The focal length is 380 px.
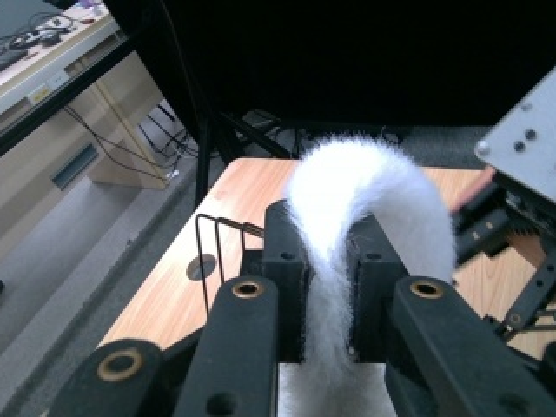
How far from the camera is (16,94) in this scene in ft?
3.953

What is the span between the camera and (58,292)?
5.000ft

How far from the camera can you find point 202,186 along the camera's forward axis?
1570 mm

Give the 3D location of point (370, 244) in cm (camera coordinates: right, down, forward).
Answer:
(2.1, 0.8, 8.6)

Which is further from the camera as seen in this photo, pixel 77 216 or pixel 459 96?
pixel 77 216

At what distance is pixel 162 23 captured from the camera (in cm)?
130.7

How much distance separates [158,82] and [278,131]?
707 millimetres

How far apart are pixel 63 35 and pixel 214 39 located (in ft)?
1.898

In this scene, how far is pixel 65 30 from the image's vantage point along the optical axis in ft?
4.796

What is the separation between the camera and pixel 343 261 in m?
0.089

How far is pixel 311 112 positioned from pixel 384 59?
41.0 cm

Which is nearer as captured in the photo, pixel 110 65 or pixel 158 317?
pixel 158 317

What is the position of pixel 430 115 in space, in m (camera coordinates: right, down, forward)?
(0.569, -0.348, 1.406)

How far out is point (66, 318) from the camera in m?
1.410

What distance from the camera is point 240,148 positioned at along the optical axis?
175.5 cm

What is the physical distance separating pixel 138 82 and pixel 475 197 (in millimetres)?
1701

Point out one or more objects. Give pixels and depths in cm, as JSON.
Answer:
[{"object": "fur", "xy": [343, 216], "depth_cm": 9.6}]

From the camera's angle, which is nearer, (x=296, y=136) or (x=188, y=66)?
(x=188, y=66)
